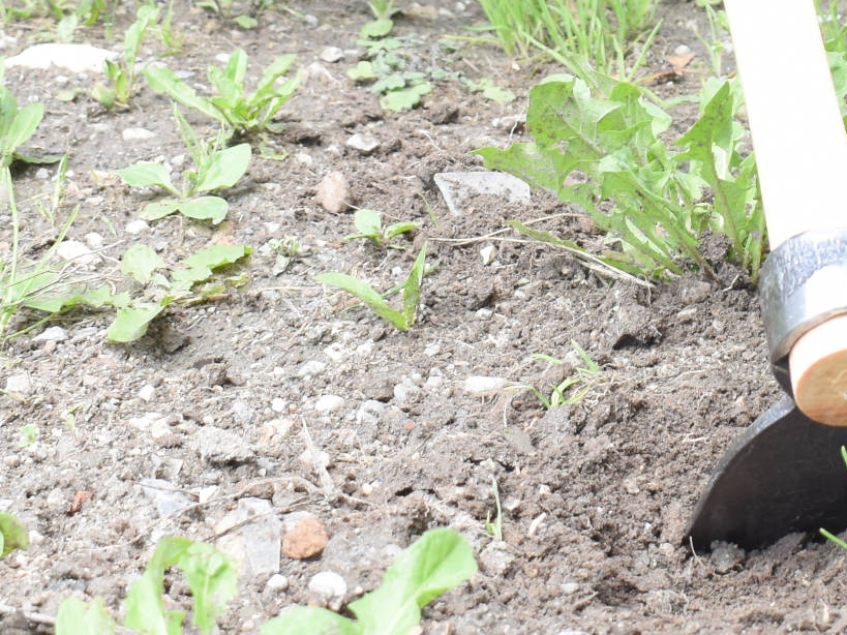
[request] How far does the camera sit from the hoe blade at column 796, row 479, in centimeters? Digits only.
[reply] 74.0
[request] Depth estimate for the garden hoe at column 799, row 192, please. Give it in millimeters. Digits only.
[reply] 696
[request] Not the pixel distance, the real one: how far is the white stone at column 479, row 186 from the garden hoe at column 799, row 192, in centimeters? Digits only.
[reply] 25.6
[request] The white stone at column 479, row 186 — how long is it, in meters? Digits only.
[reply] 0.041
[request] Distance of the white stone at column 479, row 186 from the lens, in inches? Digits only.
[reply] 36.2
